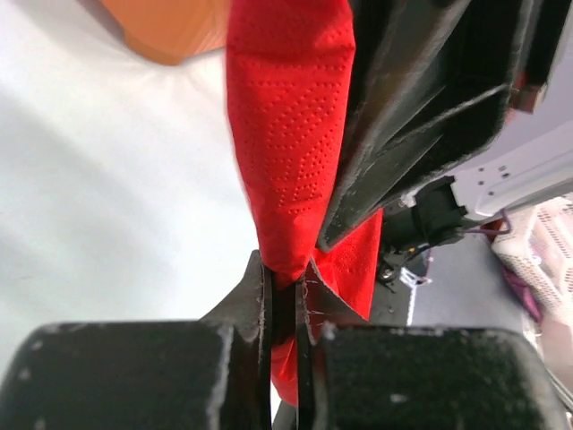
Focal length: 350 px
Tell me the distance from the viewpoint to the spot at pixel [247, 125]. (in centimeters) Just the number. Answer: 7.8
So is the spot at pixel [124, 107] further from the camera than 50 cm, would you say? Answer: No
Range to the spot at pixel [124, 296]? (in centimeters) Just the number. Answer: 30.1
